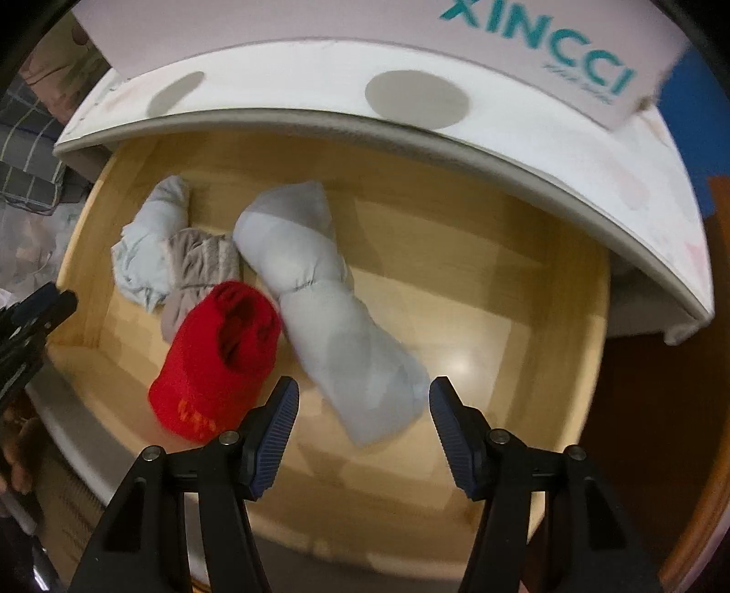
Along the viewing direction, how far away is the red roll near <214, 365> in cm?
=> 13.1
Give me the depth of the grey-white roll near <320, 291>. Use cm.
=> 15.8
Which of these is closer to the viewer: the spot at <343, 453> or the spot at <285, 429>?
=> spot at <285, 429>
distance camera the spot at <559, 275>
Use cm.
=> 18.7
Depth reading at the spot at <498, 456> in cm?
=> 6.8
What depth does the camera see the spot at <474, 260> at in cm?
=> 20.8
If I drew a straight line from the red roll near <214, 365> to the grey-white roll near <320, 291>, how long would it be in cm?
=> 7.1
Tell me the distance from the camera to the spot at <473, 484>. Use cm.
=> 6.3
